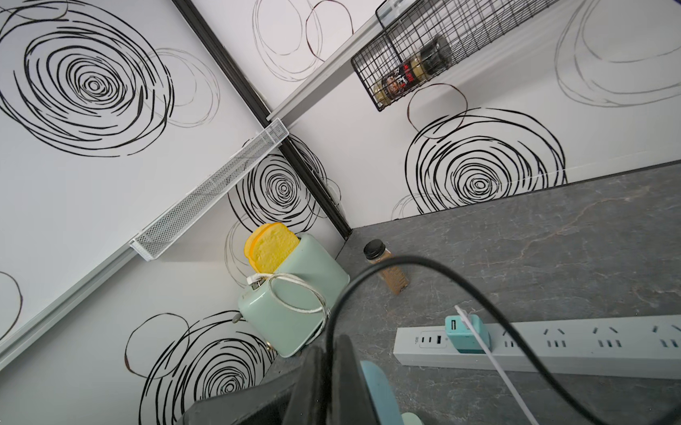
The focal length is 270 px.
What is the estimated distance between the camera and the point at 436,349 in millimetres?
417

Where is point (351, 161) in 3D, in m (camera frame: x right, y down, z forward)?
(0.028, -0.136, 0.784)

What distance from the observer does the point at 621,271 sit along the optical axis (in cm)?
40.5

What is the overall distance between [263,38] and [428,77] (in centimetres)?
43.2

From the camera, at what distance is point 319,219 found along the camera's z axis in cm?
92.0

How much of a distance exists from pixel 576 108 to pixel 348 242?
61.2cm

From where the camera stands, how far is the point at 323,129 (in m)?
0.78

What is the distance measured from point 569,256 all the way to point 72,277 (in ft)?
2.79

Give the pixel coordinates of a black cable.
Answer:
[498, 316]

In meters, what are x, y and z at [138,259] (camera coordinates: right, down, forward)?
(-0.428, 0.092, 0.539)

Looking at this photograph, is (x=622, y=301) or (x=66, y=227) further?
(x=66, y=227)

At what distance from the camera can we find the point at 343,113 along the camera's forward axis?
723 mm

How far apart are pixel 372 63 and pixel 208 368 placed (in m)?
0.74

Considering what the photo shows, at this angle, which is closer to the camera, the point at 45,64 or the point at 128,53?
the point at 45,64

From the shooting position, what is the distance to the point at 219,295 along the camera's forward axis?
647mm

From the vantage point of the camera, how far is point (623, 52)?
438 millimetres

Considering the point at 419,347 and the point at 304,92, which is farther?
the point at 304,92

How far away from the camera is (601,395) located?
0.31 meters
